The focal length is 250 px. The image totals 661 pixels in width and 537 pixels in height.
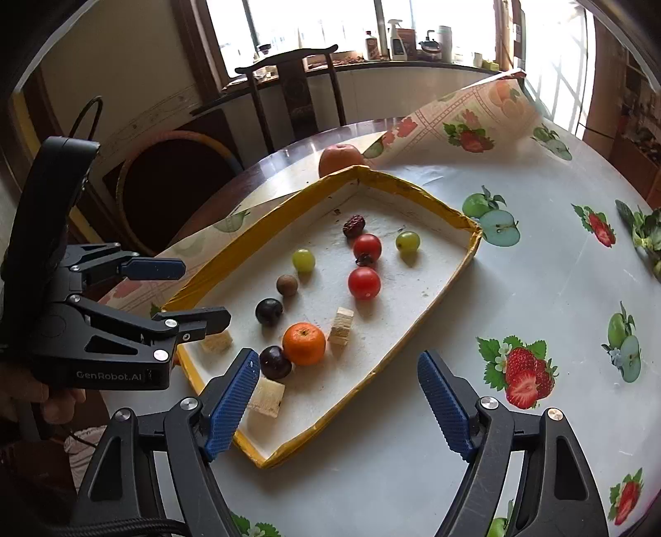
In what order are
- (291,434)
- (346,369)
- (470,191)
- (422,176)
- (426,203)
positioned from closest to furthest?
(291,434) < (346,369) < (426,203) < (470,191) < (422,176)

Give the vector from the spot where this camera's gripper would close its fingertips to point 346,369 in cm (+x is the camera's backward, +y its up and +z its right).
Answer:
(-7.2, -3.3, 0.6)

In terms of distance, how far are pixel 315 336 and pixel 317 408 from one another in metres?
0.06

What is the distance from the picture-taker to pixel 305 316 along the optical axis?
23.7 cm

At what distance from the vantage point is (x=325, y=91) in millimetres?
922

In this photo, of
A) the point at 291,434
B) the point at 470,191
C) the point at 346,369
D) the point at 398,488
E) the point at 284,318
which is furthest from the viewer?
the point at 470,191

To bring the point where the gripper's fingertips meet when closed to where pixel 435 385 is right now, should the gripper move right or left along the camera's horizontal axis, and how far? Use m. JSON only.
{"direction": "right", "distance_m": 0.039}

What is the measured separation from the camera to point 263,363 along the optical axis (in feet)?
0.63

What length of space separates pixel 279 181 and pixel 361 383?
0.43 metres

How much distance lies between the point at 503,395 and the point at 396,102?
1.37m

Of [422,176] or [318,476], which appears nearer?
[318,476]

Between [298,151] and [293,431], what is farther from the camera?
[298,151]

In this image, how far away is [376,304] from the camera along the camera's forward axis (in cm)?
23.5

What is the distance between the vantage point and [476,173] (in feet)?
1.01

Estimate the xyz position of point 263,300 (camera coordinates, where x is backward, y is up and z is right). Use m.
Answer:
(-0.232, -0.015, -0.070)

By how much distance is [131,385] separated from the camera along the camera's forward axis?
0.08 m

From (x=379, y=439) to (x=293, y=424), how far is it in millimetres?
68

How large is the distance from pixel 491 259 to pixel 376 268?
0.13 meters

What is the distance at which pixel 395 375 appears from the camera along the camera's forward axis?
19.5 cm

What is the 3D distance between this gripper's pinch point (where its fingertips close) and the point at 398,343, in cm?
5.8

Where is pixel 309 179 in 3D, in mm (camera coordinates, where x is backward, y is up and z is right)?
(-450, 197, -53)

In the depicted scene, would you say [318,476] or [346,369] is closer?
[318,476]

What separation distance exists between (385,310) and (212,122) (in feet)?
3.99

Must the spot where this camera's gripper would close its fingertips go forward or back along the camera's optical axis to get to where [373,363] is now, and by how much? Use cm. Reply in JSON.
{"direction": "forward", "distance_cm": 7.2}

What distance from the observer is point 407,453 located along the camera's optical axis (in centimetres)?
15.5

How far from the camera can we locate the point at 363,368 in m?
0.20

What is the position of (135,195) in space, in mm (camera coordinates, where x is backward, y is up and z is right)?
(-1009, 490, -1109)
